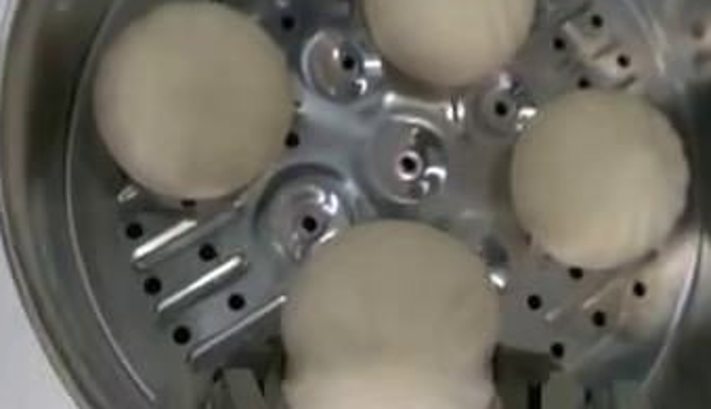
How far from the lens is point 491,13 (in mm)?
281

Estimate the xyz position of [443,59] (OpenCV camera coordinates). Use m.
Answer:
(0.036, -0.060, 0.288)

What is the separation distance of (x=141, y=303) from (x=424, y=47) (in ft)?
0.502

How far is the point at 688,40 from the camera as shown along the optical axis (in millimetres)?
299

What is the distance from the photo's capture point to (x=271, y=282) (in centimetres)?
28.5

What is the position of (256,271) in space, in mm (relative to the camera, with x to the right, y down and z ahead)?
(-40, 27, 284)

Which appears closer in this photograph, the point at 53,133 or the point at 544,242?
the point at 53,133

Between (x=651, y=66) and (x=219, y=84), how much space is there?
199 millimetres

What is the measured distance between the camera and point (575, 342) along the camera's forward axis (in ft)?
0.981

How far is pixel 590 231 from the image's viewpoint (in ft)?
0.903

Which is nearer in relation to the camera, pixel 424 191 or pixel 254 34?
pixel 254 34

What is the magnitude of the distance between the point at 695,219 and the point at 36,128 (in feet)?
0.847

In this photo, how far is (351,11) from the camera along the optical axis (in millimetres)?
311

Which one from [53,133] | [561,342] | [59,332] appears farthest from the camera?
[561,342]

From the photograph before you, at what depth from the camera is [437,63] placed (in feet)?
0.950

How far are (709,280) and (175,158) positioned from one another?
8.47 inches

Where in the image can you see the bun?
[391,326]

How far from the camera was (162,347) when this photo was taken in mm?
271
